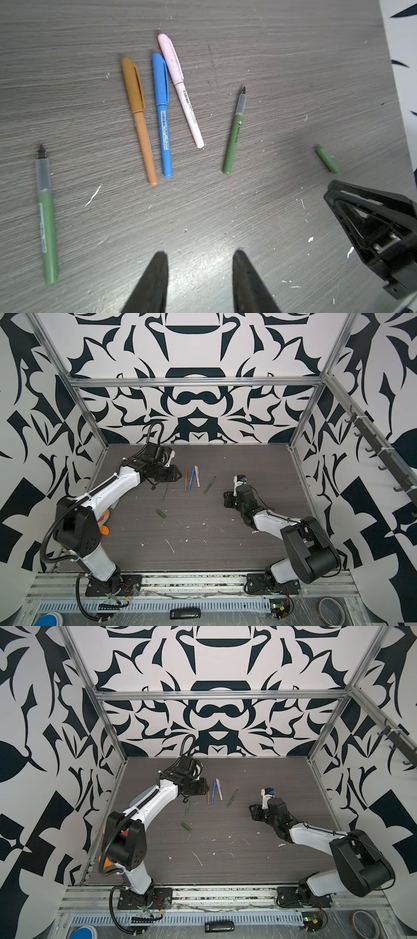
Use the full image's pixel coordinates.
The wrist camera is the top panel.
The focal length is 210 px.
**how much distance between gripper fingers and the pens at (163,119)
(Unit: meters)**
Close to 0.172 metres.

